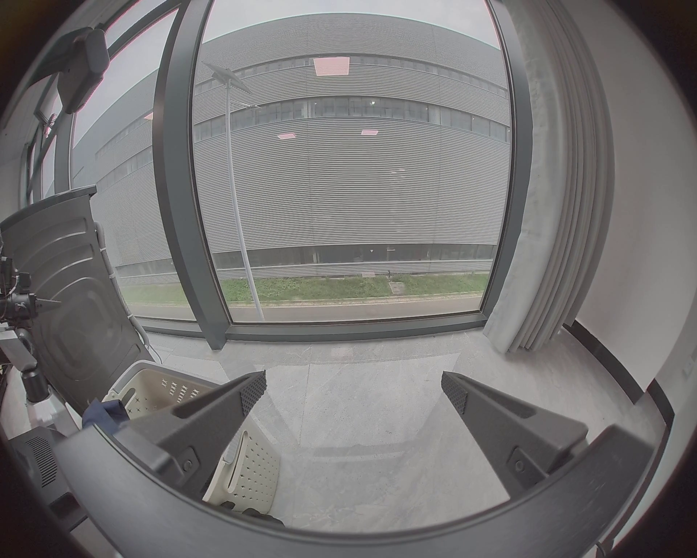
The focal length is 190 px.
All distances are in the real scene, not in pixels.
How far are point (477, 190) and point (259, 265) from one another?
103.7 cm

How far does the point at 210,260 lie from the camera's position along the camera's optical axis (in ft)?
2.505

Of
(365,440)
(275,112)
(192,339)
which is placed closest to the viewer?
(365,440)

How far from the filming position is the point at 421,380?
669 mm

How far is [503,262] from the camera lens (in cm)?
79.3

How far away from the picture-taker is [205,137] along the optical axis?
0.537 m

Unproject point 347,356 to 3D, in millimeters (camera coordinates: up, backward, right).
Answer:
(-347, -805, -5)

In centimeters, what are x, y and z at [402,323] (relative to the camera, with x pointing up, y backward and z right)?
(-23.0, -93.3, 27.2)

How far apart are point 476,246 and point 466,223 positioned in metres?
0.142

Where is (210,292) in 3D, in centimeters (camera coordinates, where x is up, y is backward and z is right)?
(-6.2, -76.1, -65.0)

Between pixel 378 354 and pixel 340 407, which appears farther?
pixel 378 354

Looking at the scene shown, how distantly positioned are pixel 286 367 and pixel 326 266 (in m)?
0.476

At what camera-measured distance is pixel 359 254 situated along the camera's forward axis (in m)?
0.802

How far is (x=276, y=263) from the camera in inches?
31.49

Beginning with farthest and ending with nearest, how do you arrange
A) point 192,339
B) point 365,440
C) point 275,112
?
point 192,339 → point 275,112 → point 365,440

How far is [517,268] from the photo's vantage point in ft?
2.026

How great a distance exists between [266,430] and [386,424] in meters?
0.402

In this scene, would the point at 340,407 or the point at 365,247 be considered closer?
the point at 340,407

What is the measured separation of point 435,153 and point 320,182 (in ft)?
1.556

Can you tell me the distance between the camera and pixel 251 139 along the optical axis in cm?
57.2

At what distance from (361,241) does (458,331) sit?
0.707 m

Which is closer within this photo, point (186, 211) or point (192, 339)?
point (186, 211)

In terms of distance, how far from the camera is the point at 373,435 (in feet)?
1.615
